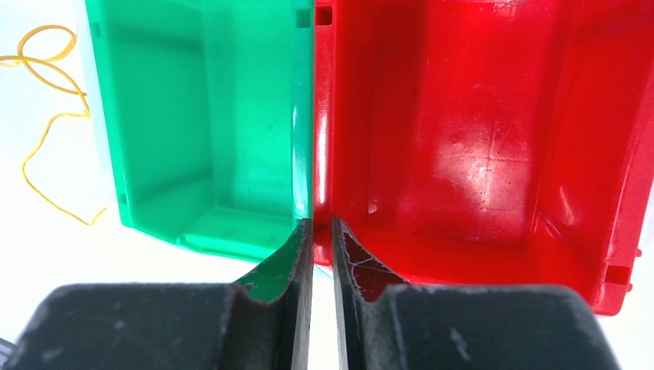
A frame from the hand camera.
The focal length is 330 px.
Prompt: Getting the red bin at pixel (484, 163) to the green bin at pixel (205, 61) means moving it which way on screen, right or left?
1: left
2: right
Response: 1

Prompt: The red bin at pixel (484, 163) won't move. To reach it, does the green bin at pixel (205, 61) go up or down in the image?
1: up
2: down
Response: 2

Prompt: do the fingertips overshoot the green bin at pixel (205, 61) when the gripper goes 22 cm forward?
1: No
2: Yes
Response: 2

